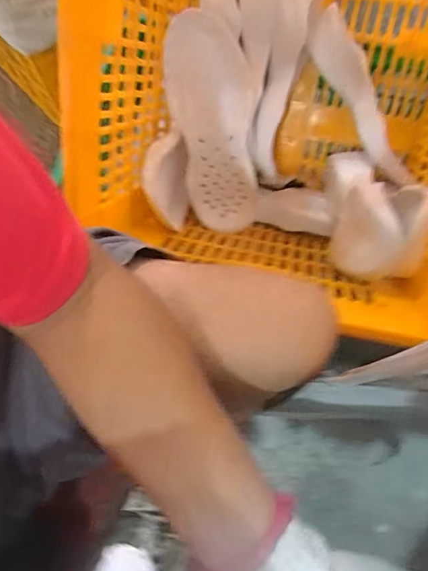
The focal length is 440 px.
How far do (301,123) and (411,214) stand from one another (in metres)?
0.336

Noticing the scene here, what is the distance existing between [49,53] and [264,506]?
1.088m

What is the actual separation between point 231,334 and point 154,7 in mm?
549

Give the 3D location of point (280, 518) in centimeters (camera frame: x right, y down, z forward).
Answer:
(3.9, 13.7, 25.7)

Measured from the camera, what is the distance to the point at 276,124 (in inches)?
32.35

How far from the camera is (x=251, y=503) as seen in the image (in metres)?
0.258

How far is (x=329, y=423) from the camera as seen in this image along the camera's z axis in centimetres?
52.6

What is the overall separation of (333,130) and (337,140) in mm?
20

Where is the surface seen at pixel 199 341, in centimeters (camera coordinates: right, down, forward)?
(-1.1, 4.2, 32.6)

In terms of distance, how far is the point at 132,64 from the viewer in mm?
605

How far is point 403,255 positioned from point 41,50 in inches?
35.08

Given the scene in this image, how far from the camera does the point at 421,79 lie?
803 mm

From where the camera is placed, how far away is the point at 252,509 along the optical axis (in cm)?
25.7

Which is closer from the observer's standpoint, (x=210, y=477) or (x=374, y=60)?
(x=210, y=477)

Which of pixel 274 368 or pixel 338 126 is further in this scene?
pixel 338 126

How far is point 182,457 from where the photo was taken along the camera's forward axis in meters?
0.266

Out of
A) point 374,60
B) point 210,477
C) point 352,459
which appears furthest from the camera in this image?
point 374,60

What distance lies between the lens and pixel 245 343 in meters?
0.327

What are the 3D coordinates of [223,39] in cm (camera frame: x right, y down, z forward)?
(1.4, -34.0, 62.1)

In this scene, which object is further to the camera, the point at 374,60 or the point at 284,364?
the point at 374,60

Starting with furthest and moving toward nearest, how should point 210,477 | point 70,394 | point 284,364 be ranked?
point 284,364 → point 70,394 → point 210,477

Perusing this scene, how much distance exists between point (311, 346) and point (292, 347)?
1.5 centimetres

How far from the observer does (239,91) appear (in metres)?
0.657
